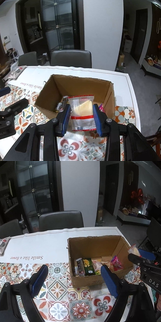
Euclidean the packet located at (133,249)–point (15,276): 0.52 meters.
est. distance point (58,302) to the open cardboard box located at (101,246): 0.30 meters.
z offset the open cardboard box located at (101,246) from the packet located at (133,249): 0.18 meters.
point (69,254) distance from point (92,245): 0.12 meters.
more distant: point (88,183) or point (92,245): Point (88,183).
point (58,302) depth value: 0.23 meters.
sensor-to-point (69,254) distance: 0.22 meters.
